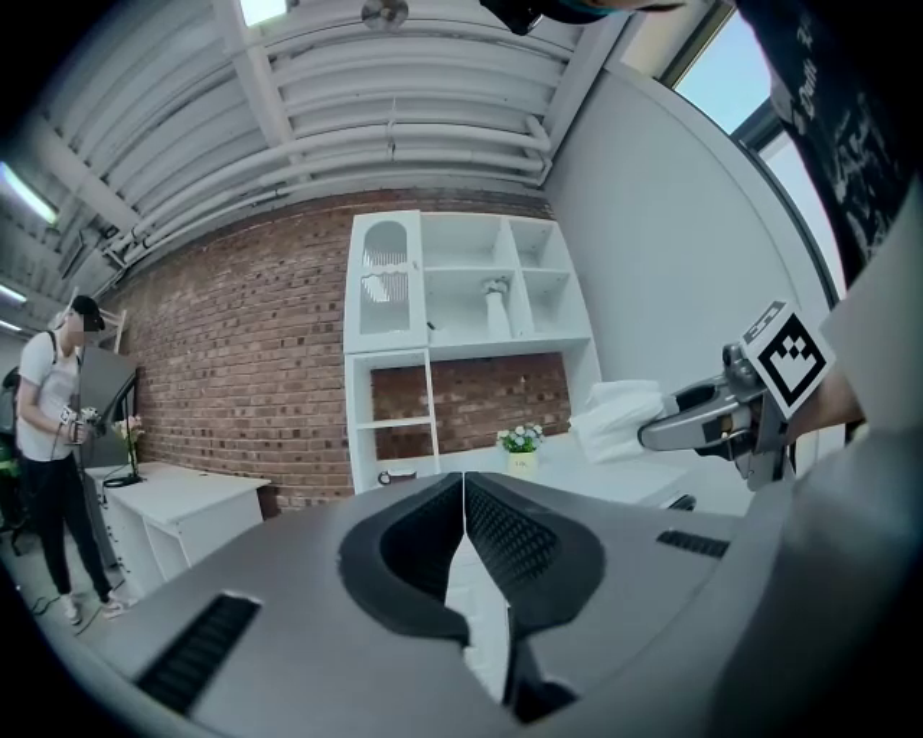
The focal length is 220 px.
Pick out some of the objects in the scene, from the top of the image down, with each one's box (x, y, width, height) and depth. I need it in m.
1. white shelf cabinet: [345, 212, 255, 280], 0.770 m
2. white vase: [486, 291, 26, 49], 0.888 m
3. potted flower plant: [498, 424, 46, 53], 0.775 m
4. white vase: [508, 451, 30, 28], 0.775 m

